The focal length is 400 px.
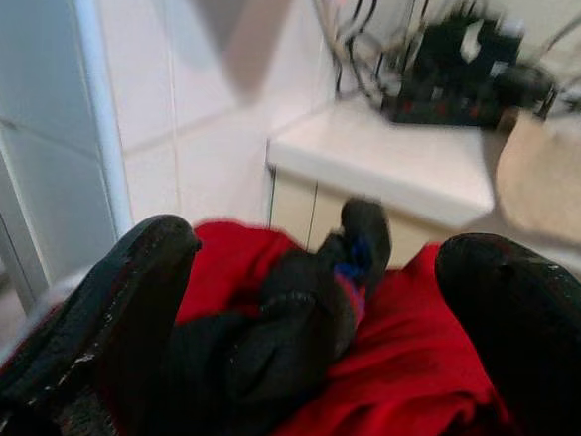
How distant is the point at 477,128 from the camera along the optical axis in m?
0.58

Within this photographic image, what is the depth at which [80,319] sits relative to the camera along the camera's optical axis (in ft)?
0.20

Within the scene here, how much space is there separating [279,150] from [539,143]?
1.151 ft

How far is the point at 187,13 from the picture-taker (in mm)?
293

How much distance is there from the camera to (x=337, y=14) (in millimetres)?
508

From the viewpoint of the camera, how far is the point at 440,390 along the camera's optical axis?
13.5 centimetres

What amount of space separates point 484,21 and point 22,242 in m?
0.76

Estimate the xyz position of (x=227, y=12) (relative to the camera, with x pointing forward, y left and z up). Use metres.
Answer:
(0.332, 0.052, 0.169)

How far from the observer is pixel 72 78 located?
25.8 cm

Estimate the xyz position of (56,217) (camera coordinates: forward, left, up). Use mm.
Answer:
(349, 205, 1)

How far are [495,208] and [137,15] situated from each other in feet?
1.16

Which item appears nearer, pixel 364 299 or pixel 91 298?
pixel 91 298

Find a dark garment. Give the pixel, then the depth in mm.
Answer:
[286, 326], 135 mm

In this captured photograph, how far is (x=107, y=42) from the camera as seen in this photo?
24.6cm

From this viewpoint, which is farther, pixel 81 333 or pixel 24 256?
pixel 24 256

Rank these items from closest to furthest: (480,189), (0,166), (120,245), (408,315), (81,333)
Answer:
1. (81,333)
2. (120,245)
3. (408,315)
4. (0,166)
5. (480,189)

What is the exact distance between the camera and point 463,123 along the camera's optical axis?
22.77 inches

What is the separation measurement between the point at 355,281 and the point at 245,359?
0.221ft
